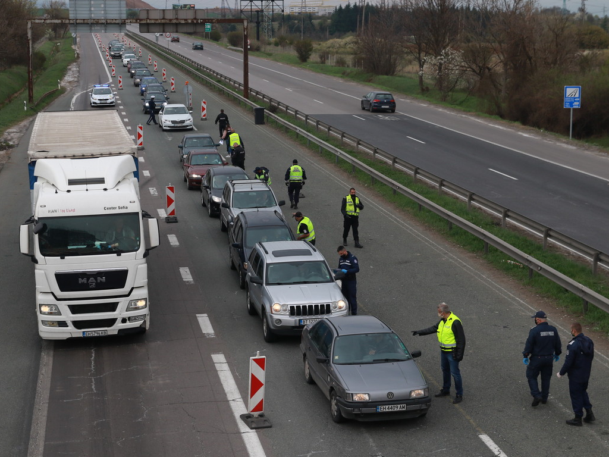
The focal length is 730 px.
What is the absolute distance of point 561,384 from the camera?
1185 cm

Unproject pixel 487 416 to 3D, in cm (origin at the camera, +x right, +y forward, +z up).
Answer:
(267, 1068, -275)

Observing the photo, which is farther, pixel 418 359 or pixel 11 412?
pixel 418 359

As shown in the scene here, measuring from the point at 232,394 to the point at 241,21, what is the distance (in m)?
39.3

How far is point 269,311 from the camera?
43.9 ft

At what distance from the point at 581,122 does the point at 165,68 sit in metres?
43.3

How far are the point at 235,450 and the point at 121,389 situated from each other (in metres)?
2.78

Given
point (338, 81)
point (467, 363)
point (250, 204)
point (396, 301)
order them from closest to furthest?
1. point (467, 363)
2. point (396, 301)
3. point (250, 204)
4. point (338, 81)

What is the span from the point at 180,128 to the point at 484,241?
24.7m

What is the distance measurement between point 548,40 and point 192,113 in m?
25.8

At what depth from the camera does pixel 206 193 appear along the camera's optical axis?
23849mm

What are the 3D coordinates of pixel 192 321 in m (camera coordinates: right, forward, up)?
(-2.26, 14.76, -1.86)

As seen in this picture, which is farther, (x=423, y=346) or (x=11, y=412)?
(x=423, y=346)

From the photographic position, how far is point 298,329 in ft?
43.9

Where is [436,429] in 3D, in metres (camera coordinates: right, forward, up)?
(1.86, 10.32, -2.83)

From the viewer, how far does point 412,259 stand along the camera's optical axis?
740 inches

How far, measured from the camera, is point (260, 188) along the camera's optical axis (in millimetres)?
20721

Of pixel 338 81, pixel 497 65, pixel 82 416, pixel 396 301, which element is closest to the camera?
pixel 82 416

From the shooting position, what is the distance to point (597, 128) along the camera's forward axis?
150 feet

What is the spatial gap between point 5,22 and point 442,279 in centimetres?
5964

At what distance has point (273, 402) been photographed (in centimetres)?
1114

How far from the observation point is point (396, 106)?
172 feet
